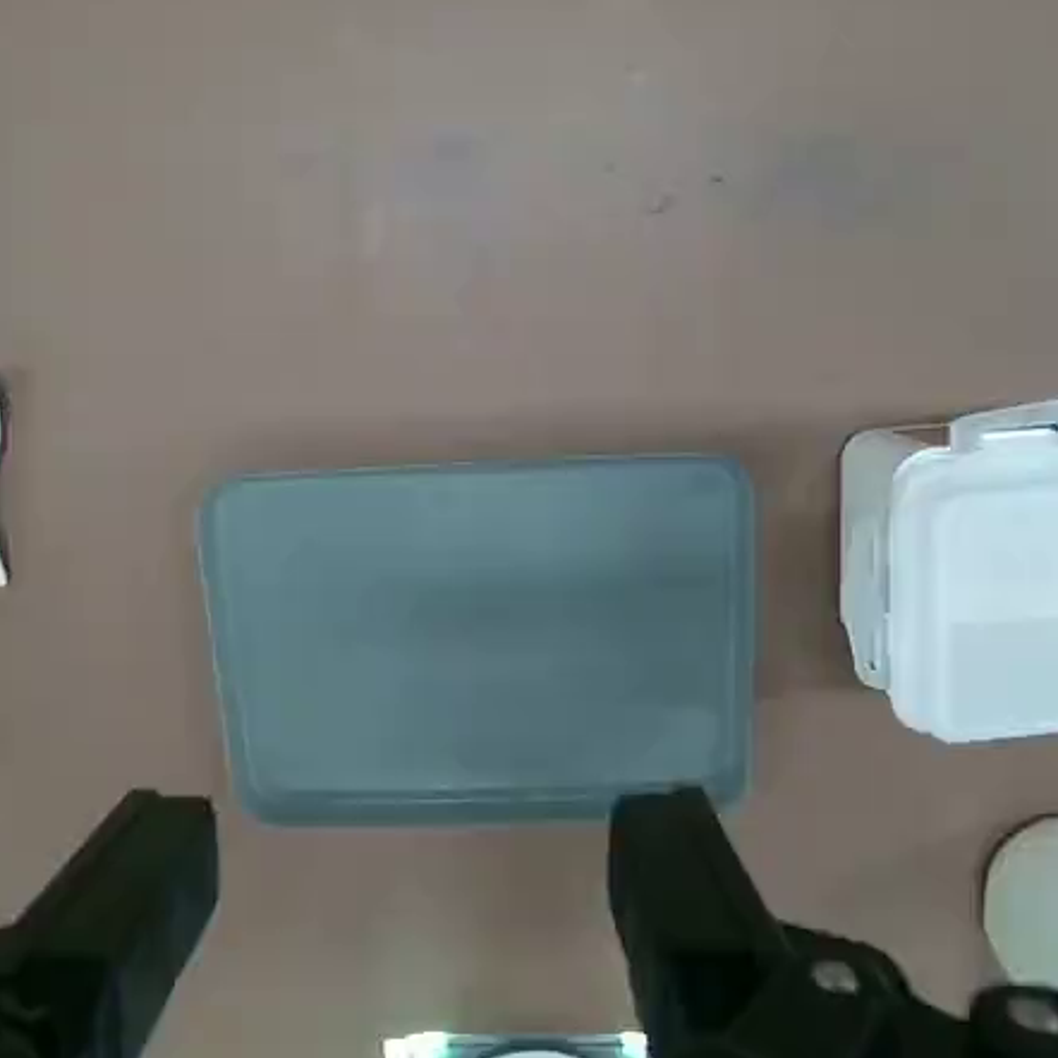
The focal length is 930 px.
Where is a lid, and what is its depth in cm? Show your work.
Pixel: (475, 640)
Endpoints: (217, 655), (750, 631)
Apparent span = √((750 - 217)² + (655 - 631)²) = 534 px
Real span ≈ 35.0 cm
Depth = focal length · real span / apparent span = 930 · 35.0 / 534 = 61.0 cm
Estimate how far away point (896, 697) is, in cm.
49.7
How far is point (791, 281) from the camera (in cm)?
54.8
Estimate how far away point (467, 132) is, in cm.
53.4
